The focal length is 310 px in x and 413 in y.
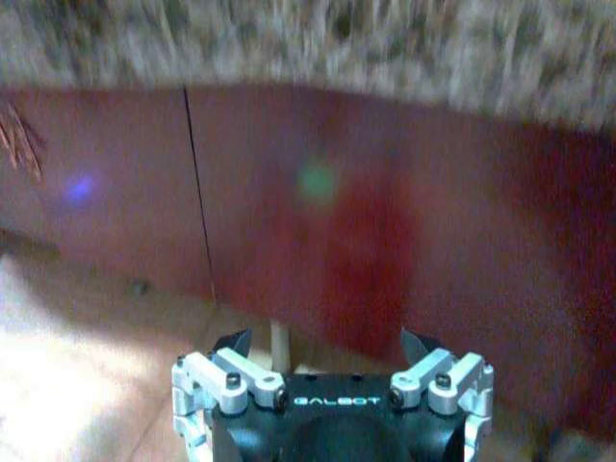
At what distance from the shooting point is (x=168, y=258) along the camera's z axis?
0.654 meters

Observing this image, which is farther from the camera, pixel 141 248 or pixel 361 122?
pixel 141 248

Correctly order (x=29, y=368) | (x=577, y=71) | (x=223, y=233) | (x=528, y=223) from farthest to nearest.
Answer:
1. (x=29, y=368)
2. (x=223, y=233)
3. (x=528, y=223)
4. (x=577, y=71)

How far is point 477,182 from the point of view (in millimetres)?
396

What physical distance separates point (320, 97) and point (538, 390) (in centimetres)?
47.6

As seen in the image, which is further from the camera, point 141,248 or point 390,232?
point 141,248

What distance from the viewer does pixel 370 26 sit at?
327 mm

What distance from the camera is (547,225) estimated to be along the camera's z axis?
0.393m

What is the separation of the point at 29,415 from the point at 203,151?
25.34 inches

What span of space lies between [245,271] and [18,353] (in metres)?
0.677

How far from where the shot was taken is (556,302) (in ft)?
1.399

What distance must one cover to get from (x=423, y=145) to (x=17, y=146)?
2.574 ft

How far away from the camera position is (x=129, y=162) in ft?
1.864

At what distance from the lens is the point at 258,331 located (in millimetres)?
853

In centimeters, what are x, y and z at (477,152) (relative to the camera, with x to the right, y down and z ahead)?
(20.5, -7.7, 38.0)

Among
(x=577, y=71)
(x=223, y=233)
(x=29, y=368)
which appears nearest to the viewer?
(x=577, y=71)

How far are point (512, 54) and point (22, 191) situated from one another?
3.060ft

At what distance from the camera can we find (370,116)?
404 mm

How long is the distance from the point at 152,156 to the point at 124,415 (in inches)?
18.55

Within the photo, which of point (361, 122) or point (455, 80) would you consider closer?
point (455, 80)

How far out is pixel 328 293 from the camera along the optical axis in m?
0.556

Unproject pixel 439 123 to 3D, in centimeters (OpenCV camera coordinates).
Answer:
(15.7, -10.3, 38.0)

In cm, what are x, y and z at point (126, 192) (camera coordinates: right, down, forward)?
(-35.3, -6.5, 60.4)
